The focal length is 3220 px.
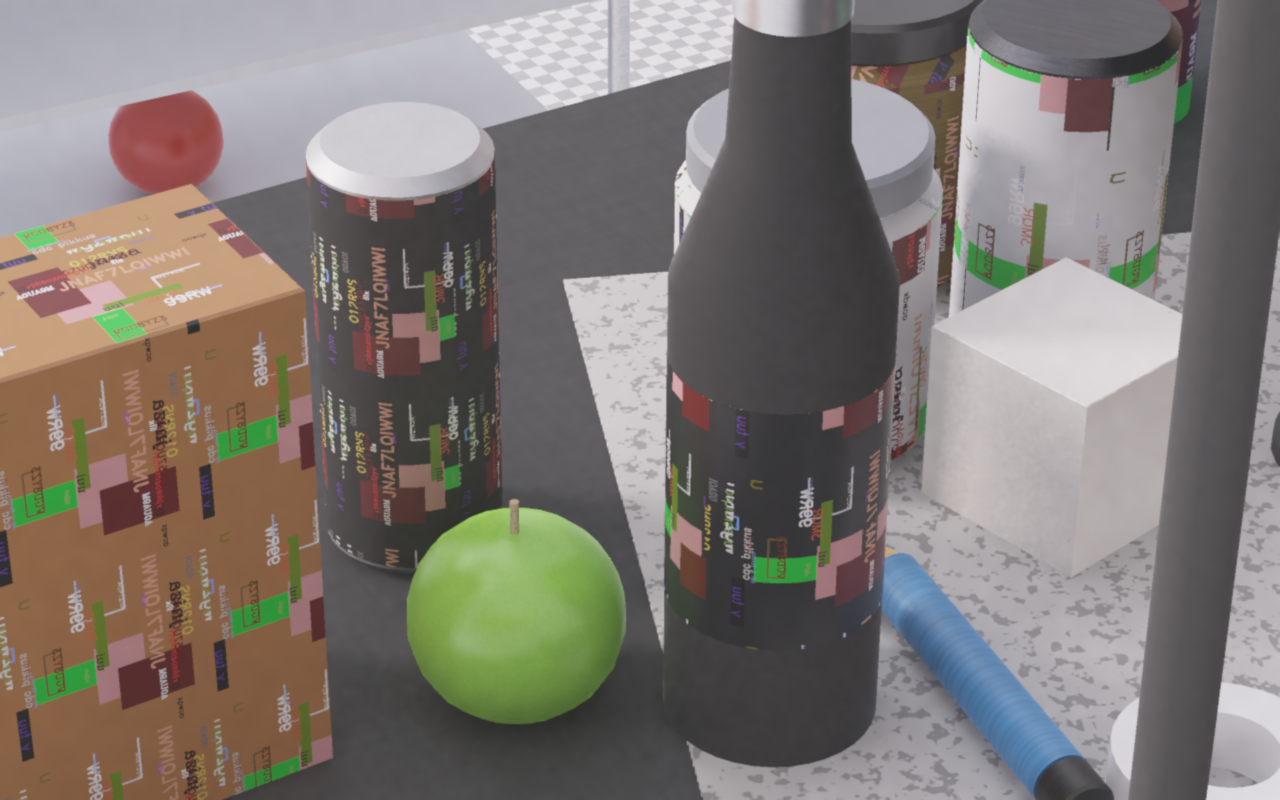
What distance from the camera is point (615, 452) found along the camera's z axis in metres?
1.011

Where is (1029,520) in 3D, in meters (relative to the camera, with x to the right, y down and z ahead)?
(0.116, 0.036, 0.960)

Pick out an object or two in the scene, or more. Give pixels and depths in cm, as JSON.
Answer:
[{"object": "marker", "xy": [985, 686], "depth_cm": 88.5}]

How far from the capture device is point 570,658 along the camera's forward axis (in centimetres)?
86.9

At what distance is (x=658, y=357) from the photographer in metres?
1.059

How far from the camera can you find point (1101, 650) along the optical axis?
92.6 centimetres

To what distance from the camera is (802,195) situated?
0.798m

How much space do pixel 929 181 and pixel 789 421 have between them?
16.9 centimetres

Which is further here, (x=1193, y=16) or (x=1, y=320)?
(x=1193, y=16)

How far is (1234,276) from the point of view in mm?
451

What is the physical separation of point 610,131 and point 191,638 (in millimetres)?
407

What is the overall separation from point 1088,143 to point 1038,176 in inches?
0.76

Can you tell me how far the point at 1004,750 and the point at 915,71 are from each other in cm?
26.3

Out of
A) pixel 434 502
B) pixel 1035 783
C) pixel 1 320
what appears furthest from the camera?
pixel 434 502

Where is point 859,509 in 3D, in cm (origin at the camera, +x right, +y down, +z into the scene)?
(5.8, 2.9, 84.4)

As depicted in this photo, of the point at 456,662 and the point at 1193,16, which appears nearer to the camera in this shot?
the point at 456,662

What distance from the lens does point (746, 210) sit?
80.2 centimetres

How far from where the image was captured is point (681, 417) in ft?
2.747
